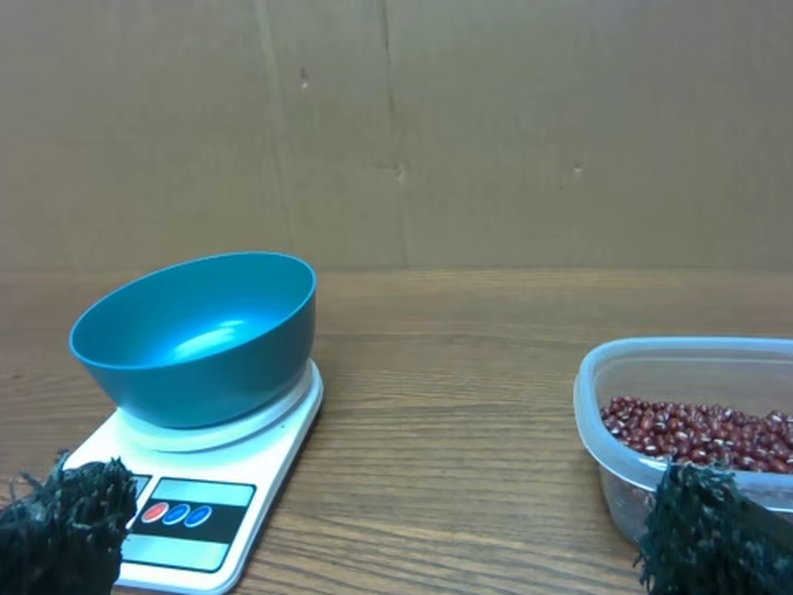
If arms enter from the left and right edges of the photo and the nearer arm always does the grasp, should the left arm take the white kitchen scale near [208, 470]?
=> Yes
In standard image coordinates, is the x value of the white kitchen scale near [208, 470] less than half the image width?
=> Yes
